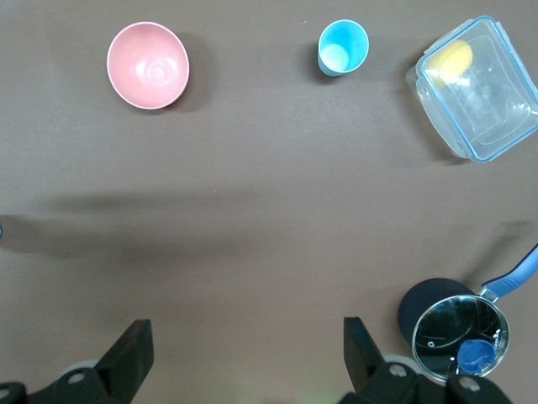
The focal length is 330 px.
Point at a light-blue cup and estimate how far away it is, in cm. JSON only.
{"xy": [345, 42], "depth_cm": 54.3}
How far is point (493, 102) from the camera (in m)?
0.522
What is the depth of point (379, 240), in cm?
62.5
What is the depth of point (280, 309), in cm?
65.4
